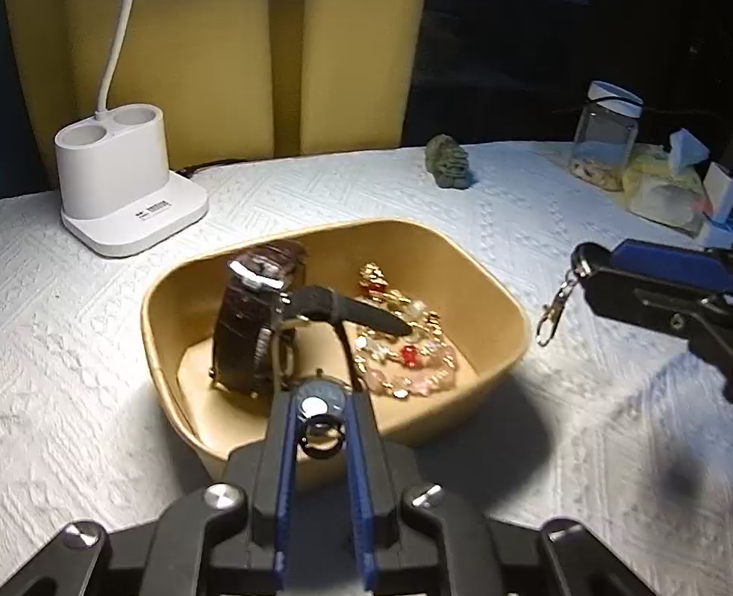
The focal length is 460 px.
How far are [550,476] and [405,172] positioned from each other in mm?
309

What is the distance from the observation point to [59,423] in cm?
18.3

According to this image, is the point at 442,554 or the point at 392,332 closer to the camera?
the point at 442,554

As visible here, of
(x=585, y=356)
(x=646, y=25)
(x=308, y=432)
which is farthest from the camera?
(x=646, y=25)

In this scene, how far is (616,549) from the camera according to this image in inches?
7.00

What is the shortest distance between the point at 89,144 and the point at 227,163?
0.519 feet

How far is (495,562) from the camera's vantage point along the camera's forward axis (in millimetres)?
61

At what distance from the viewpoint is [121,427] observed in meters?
0.191

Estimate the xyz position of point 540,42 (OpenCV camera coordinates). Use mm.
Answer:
(247, -342, 524)

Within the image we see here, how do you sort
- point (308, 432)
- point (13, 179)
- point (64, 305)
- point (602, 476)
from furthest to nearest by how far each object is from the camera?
point (13, 179) → point (64, 305) → point (602, 476) → point (308, 432)

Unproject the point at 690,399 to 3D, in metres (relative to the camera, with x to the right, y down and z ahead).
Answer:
(0.228, 0.070, 0.255)

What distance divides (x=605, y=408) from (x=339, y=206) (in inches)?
9.81

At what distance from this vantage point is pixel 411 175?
42.4 centimetres

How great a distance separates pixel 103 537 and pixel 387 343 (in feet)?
0.658

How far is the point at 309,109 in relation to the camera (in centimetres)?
40.7

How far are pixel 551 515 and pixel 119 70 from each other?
0.418 m

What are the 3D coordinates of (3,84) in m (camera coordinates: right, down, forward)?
(-0.319, -0.193, 0.280)

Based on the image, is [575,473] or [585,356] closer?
[575,473]

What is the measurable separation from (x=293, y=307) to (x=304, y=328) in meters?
0.084

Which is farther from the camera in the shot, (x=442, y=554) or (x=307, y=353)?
(x=307, y=353)

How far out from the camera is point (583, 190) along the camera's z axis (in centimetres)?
46.5

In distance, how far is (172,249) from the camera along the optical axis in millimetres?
297

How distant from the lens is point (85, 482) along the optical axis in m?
0.165
